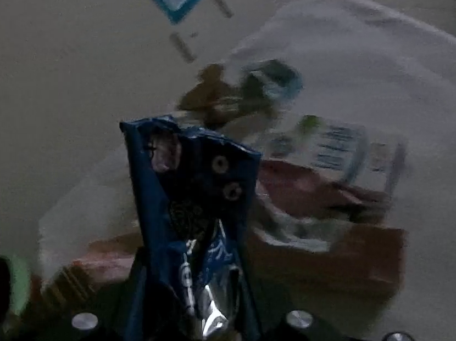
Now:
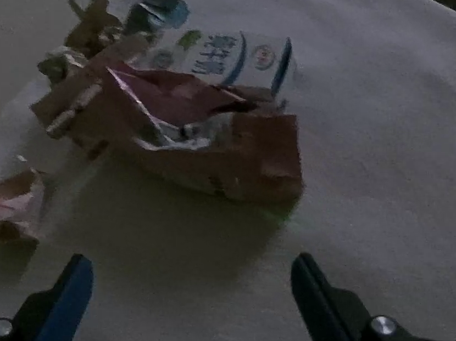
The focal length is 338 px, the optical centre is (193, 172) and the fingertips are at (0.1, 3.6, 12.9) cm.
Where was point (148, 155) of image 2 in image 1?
[267, 246]
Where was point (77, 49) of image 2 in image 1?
[194, 114]
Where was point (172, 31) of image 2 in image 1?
[291, 113]
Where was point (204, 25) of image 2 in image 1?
[317, 103]
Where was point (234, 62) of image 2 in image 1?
[351, 159]
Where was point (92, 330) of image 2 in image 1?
out of view
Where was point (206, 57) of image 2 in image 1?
[325, 150]
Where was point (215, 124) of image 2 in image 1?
[332, 228]
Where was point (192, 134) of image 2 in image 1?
[309, 231]
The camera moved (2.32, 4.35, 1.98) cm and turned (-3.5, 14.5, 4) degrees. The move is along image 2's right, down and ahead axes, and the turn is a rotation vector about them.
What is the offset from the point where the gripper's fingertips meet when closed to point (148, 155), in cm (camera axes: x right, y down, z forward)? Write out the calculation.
Same point in image 1: (267, 246)
Lens distortion: small
Corrected for the turn = (267, 246) rotated by (3.5, -14.5, -4) degrees = (184, 221)
Disparity in y = 221 - 155 = 66 px
Pixels from centre = 221 - 172 = 49 px
Depth = (focal length * move down - pixels from centre * move ahead) / disparity = (338 * 4.35 - 49 * 1.98) / 66 = (1470.3 - 97.02) / 66 = 1373.28 / 66 = 20.8 cm
Right of the camera = (x - centre x) * depth / focal length = (148 - 193) * 20.8 / 338 = -2.8 cm
Down from the camera = (y - centre y) * depth / focal length = (155 - 172) * 20.8 / 338 = -1.0 cm
From the fingertips = (right, down, depth) - fingertips = (-2.8, -1.0, 20.8) - (0.1, 3.6, 12.9) = (-2.9, -4.6, 7.9) cm
Is that point where the fingertips would close? no
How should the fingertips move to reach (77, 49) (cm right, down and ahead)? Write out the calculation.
Same point in image 1: (194, 114)
Lens distortion: too large to triangulate
Estimated depth ~ 28.8 cm
Right of the camera ~ -10.9 cm
Down from the camera ~ -11.6 cm
From the fingertips = (right, down, depth) - fingertips = (-10.9, -11.6, 28.8) - (0.1, 3.6, 12.9) = (-11.0, -15.2, 15.9) cm
Is that point where the fingertips would close? no
